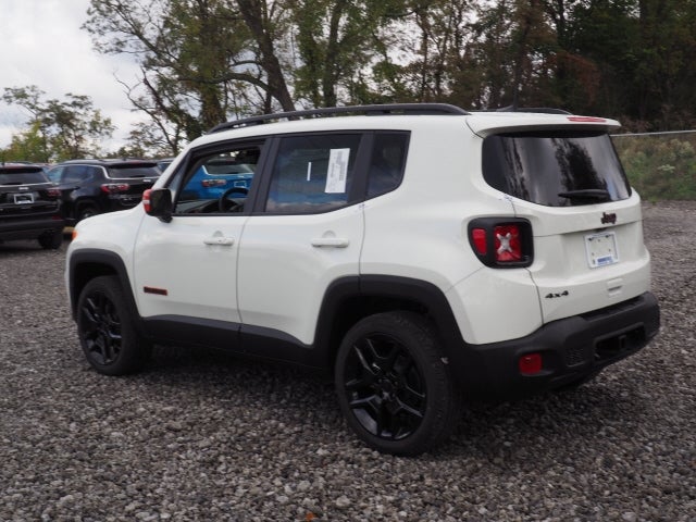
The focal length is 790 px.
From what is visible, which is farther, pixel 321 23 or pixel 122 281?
pixel 321 23

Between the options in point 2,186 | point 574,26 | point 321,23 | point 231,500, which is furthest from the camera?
point 574,26

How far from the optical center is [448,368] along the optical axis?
3.82 metres

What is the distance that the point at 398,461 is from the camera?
4.02 metres

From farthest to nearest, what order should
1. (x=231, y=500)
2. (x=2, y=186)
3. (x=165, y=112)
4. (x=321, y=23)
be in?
1. (x=165, y=112)
2. (x=321, y=23)
3. (x=2, y=186)
4. (x=231, y=500)

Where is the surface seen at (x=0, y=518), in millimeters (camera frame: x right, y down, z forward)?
(-1563, 1157, 3557)

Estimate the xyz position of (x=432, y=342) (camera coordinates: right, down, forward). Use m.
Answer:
(0.41, 0.39, 3.83)

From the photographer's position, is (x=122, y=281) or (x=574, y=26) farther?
(x=574, y=26)

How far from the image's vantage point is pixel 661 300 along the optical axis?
297 inches

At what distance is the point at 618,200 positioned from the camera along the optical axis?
4281 millimetres

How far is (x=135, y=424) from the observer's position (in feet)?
15.5

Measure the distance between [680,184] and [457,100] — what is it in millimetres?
11687

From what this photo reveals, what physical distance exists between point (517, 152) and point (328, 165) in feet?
3.44

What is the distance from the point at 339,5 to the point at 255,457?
19.7 metres

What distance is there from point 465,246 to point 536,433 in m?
1.34

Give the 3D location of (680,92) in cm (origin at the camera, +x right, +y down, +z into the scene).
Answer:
(1812, -916, 4312)

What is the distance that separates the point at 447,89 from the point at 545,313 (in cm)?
2715

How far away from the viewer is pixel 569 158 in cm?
408

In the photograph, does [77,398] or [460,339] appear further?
[77,398]

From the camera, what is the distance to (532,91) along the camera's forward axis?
3719 centimetres

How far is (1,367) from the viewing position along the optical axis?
6.13m

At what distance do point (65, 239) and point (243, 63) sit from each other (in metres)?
9.50

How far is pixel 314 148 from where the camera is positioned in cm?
446
